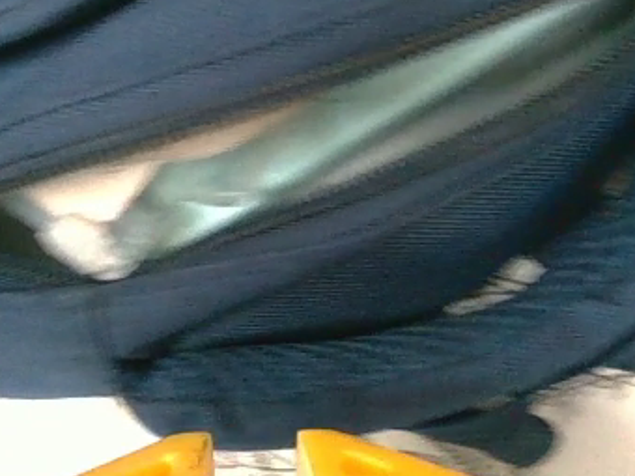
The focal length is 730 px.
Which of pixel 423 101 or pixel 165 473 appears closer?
pixel 165 473

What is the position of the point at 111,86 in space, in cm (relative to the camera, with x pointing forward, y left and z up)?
(10.2, 3.0, 2.2)

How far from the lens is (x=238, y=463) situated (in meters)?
0.157

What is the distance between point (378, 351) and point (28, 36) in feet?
0.257

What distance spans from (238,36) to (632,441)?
119mm

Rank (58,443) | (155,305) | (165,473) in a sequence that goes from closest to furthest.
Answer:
(165,473) → (155,305) → (58,443)

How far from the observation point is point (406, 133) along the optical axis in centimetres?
12.2

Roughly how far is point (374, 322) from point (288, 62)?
0.188 ft

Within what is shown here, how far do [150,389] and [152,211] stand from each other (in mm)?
30

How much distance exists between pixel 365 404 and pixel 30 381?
0.200ft

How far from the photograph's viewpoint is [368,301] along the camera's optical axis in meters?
0.133

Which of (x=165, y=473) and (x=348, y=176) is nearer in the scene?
(x=165, y=473)

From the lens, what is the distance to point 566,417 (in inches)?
6.31

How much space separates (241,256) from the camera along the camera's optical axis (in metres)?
0.119

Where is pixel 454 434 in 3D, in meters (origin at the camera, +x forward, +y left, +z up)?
(0.152, -0.027, -0.039)

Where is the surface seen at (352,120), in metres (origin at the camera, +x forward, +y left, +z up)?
(0.123, -0.006, 0.020)

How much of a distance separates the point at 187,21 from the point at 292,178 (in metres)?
0.034

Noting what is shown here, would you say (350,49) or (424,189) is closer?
(350,49)

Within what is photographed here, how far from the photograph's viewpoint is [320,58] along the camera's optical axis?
0.312 feet

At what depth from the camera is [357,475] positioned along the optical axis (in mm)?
81

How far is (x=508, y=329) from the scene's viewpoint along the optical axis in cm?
13.0

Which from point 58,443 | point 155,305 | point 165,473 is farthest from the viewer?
point 58,443

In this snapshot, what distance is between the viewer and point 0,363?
0.128 m
